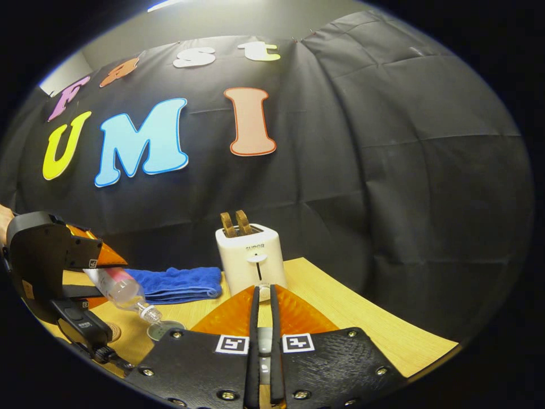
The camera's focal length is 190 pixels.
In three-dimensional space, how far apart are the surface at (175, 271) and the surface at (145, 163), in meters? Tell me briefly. The surface at (145, 163) lies at a distance from the surface at (175, 271) of about 0.387 meters.
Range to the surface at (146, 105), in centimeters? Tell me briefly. Relative to the camera, the surface at (146, 105) sits at a depth of 44.9 centimeters.
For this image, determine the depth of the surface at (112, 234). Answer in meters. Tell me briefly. From where the picture was taken, the surface at (112, 234) is about 0.406 meters away.
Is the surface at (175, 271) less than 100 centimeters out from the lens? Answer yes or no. Yes
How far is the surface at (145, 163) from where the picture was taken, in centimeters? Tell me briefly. The surface at (145, 163) appears at a camera distance of 44.5 centimeters.
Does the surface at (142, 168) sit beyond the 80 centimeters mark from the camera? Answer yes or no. No
